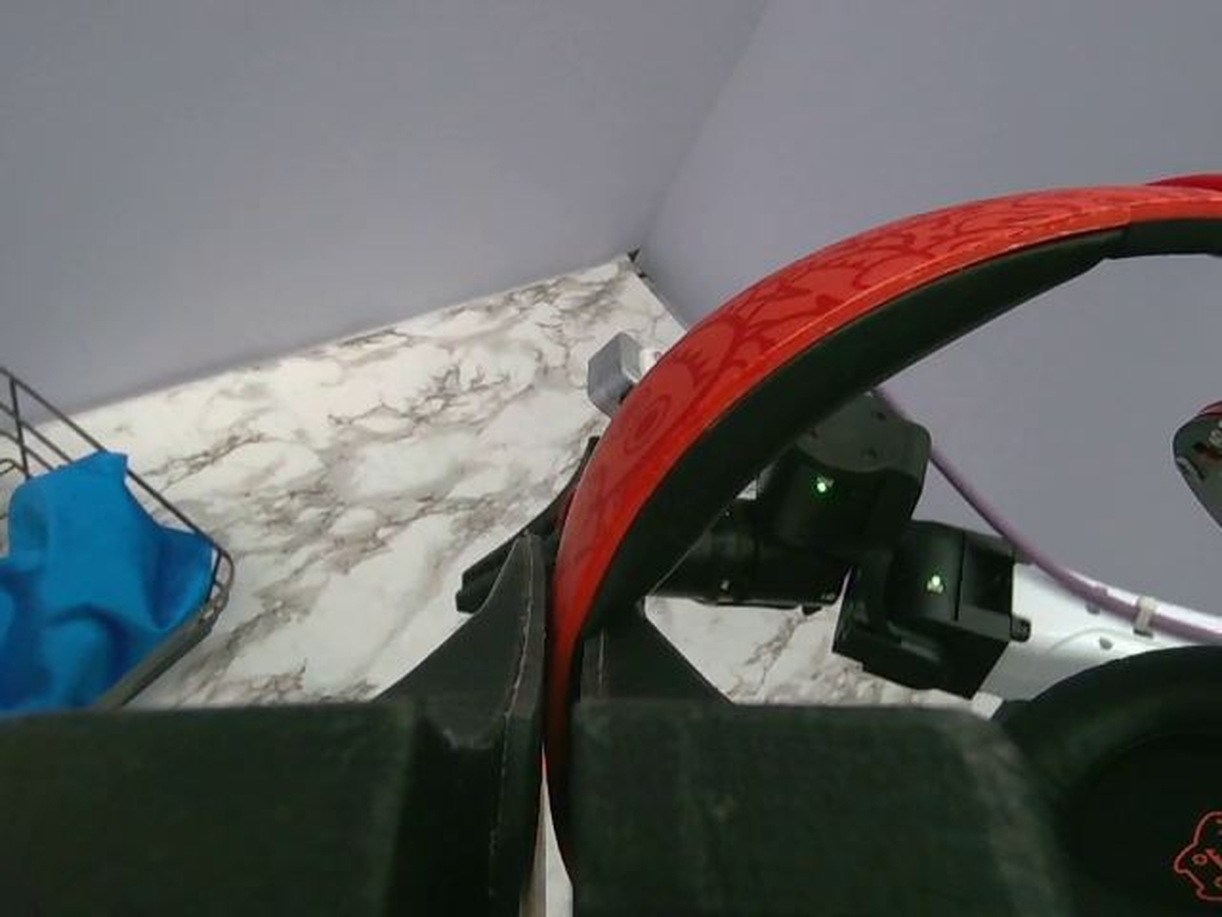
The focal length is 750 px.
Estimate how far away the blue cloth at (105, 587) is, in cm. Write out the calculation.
Actual span ≈ 14.8 cm
Edge pixels: (105, 453), (105, 690)
Span in the image = 690 − 453 = 237 px
Distance from the camera = focal length × actual span / span in the image = 750 × 14.8 / 237 = 46.8 cm
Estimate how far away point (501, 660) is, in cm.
8.8
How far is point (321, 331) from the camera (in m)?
0.747
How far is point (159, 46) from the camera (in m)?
0.447
